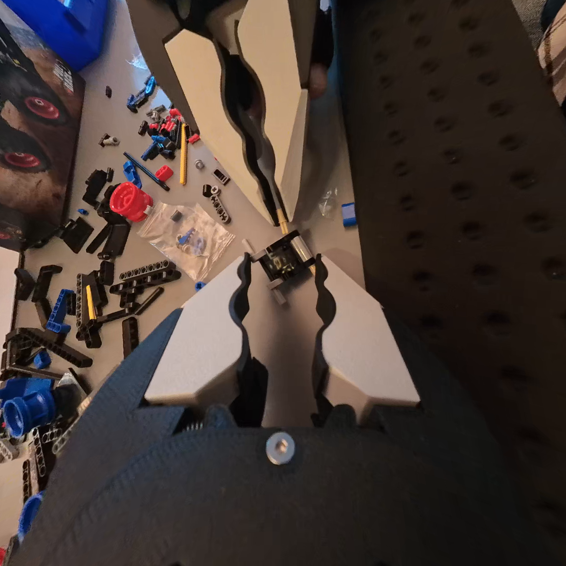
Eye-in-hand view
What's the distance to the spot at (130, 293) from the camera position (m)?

0.201 m

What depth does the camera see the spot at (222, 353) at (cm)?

7.5 cm

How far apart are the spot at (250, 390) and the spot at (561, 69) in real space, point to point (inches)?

9.8 in

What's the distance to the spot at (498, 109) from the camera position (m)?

0.123 m

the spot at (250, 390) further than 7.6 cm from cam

yes

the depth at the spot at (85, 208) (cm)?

27.1 cm

